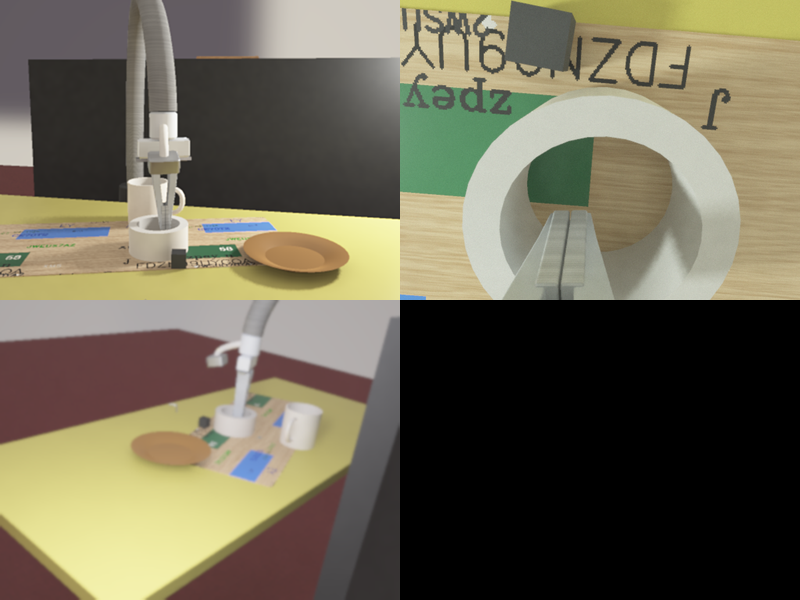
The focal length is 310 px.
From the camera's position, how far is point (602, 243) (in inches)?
6.79

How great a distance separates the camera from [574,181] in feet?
0.535

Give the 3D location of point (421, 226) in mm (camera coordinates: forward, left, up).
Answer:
(169, 98, -41)

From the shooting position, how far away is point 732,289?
181mm

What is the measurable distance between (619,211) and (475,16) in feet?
0.387

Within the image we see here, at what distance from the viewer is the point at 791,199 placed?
0.547ft

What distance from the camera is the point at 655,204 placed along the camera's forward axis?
0.548ft

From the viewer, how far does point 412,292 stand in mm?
180

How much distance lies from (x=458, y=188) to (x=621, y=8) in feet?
0.398

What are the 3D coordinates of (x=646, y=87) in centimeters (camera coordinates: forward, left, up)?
(15.1, -2.2, 3.0)

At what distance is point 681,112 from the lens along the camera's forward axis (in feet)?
0.507

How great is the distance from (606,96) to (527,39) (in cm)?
4.4

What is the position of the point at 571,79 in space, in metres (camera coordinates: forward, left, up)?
(0.150, 0.014, 0.034)

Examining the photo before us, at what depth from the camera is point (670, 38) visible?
146mm

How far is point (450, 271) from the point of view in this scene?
6.95 inches

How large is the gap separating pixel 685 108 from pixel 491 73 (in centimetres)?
9.5

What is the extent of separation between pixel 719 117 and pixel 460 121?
0.421 ft

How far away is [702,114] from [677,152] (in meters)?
0.054
